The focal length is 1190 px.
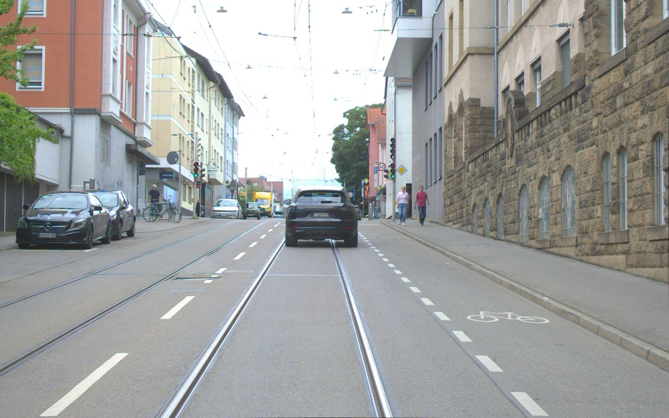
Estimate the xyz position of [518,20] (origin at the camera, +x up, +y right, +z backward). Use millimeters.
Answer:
(6473, 6578, -42074)

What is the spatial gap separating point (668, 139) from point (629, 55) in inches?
103

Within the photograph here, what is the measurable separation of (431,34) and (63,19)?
16.8m

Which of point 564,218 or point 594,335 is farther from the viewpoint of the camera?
point 564,218

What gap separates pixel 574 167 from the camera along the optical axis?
1030 inches

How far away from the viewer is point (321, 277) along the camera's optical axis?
2099 centimetres

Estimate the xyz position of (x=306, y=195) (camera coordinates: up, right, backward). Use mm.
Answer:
(241, -670, -31582)

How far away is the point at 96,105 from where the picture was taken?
168 ft

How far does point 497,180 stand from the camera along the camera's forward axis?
38027 millimetres

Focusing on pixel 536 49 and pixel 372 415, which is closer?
pixel 372 415

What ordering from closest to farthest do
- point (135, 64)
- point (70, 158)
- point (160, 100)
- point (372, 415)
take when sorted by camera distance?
point (372, 415), point (70, 158), point (135, 64), point (160, 100)

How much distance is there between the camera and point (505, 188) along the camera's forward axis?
36.2 metres

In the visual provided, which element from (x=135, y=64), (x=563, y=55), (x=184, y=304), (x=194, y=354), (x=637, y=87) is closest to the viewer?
(x=194, y=354)

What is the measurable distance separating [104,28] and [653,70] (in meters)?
35.4

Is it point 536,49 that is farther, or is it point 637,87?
point 536,49

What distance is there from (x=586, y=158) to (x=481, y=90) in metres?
18.2

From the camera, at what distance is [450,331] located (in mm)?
13356

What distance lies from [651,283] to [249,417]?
12.3m

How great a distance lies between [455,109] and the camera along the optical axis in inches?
1980

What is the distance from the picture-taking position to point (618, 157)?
74.2 ft

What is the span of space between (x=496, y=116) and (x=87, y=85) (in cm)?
1860

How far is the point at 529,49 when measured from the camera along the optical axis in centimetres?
3841

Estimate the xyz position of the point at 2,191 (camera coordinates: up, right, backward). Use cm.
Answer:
(46, -1168, -4230)
